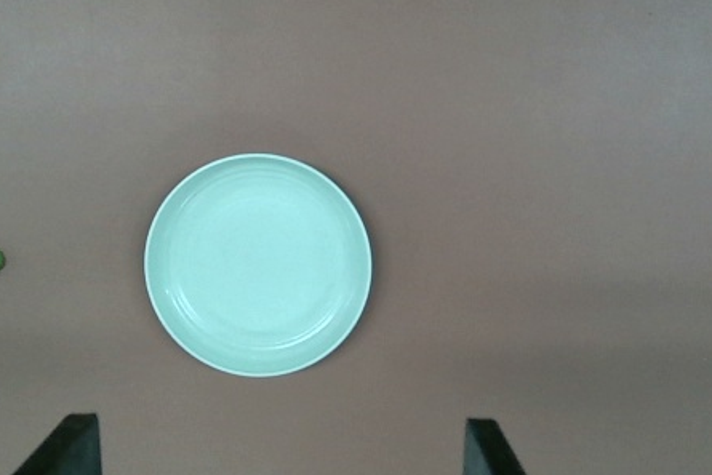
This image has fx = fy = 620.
From the wrist camera, does the round blue plate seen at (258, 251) show up left or right of the gripper?
(1) left
(2) right
Answer: 1
how far forward must the claw go to be level with the round blue plate
(1) 0.71 m
(2) 0.40 m
(3) 0.22 m
Answer: 2
